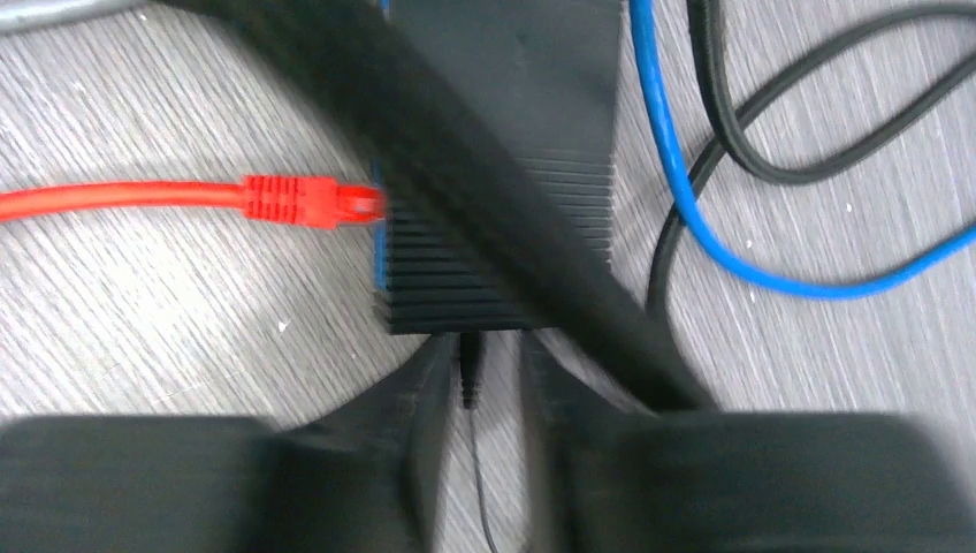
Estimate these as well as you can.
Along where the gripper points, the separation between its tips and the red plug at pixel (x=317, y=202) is 19 mm.
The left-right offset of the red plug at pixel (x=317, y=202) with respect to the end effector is 44 mm left.
